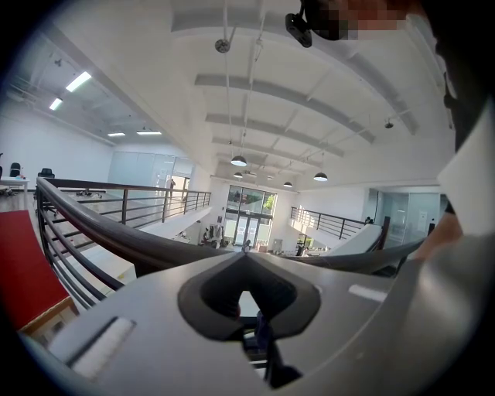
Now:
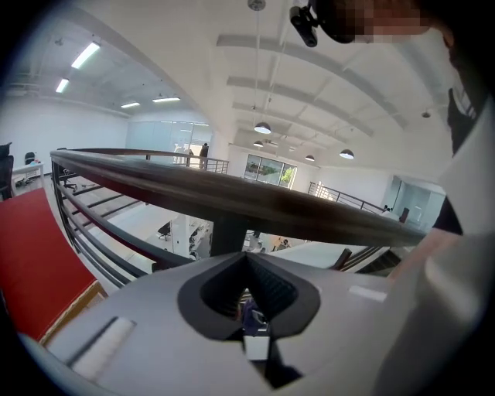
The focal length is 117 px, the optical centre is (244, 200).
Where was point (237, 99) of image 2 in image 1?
[216, 134]
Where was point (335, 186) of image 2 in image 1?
[315, 208]
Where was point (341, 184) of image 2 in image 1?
[320, 205]
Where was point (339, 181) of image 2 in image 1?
[319, 202]
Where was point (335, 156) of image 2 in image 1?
[310, 180]
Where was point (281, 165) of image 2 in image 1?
[262, 194]
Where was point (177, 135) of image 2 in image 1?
[159, 167]
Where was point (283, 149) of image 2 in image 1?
[262, 179]
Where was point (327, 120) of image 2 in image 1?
[299, 148]
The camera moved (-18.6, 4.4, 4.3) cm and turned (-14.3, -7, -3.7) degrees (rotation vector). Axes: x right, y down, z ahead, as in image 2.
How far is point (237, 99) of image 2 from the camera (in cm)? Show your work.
Match in image 1: (216, 134)
Lens distortion: too large to triangulate
Estimated depth ~ 353.8 cm
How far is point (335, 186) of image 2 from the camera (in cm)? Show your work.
Match in image 1: (315, 208)
Lens distortion: too large to triangulate
Estimated depth ~ 472.8 cm
